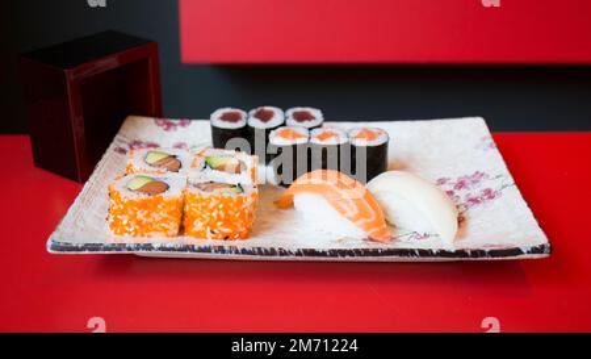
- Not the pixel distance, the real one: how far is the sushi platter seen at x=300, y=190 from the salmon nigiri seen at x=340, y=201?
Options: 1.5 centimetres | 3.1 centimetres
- 3.1 centimetres
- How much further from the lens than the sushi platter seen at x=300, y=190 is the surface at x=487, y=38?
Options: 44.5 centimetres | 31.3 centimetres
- 31.3 centimetres
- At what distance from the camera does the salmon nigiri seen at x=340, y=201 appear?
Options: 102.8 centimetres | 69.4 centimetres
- 69.4 centimetres
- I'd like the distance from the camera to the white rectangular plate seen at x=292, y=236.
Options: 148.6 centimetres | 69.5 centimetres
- 69.5 centimetres
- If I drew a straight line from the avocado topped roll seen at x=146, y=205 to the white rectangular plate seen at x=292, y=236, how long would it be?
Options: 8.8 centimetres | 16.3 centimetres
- 8.8 centimetres
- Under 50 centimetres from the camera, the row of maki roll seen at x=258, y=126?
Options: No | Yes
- No
